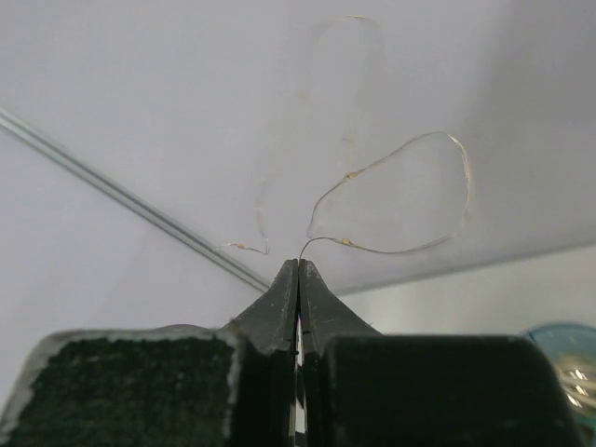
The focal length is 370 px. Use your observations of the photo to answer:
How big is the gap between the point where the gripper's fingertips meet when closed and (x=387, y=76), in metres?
0.388

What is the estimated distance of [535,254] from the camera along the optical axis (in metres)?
0.641

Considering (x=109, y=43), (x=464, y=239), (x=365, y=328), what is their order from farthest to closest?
(x=464, y=239), (x=109, y=43), (x=365, y=328)

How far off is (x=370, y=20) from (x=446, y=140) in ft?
0.649

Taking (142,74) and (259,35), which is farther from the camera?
(142,74)

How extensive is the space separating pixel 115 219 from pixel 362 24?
68.1cm

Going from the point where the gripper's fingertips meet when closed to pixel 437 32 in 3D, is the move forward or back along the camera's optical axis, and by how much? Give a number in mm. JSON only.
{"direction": "forward", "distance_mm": 251}

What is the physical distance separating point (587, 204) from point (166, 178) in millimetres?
749

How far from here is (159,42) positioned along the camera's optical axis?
0.506 m

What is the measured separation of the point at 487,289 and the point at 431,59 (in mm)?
443

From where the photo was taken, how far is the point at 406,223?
0.677 meters

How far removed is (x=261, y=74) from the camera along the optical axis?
1.651 ft

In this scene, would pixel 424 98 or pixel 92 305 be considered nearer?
pixel 424 98

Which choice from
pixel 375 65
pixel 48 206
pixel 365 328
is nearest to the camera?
pixel 365 328

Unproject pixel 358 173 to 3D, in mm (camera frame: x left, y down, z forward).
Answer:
(-101, -83, 608)

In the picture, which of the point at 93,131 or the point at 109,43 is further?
the point at 93,131

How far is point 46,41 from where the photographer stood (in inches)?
22.02

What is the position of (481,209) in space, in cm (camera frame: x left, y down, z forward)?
(-30.6, -2.3, 59.7)

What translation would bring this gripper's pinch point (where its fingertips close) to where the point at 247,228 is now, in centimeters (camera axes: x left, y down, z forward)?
(11.5, -0.4, 69.4)

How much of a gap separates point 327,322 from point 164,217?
2.847ft

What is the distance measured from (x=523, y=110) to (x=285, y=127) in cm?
32.5

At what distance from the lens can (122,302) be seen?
79.4cm

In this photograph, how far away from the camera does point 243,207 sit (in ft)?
2.546

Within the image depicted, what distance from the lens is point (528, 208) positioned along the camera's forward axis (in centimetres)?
56.9

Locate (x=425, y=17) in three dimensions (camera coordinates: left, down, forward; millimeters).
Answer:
(-140, -225, 393)

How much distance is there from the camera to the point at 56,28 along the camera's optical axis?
1.756ft

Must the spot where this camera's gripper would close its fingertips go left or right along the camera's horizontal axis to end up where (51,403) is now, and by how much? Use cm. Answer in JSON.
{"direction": "left", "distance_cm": 1.9}
